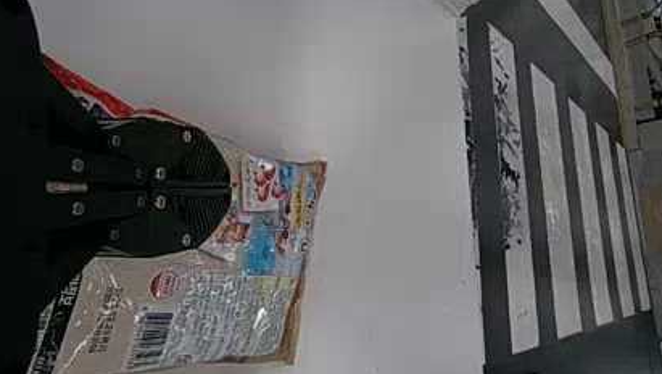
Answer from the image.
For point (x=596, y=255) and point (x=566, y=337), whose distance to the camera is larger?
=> point (x=596, y=255)
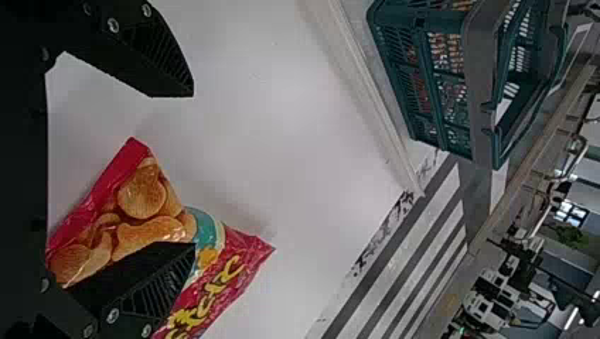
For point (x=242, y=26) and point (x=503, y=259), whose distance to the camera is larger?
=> point (x=503, y=259)
